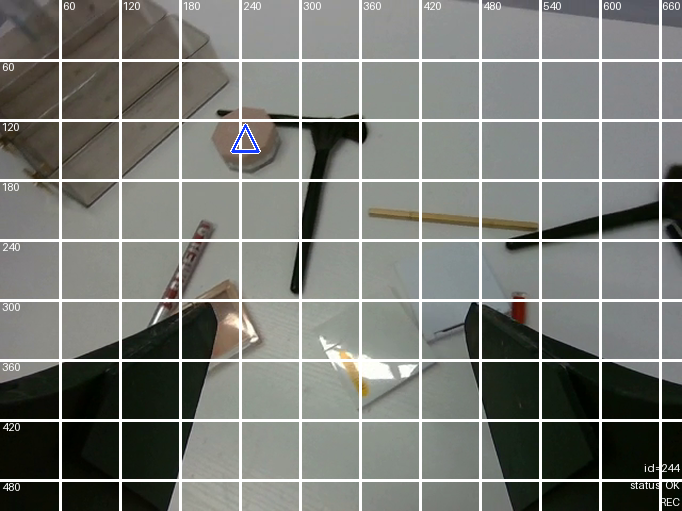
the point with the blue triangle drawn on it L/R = left
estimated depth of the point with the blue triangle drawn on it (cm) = 43
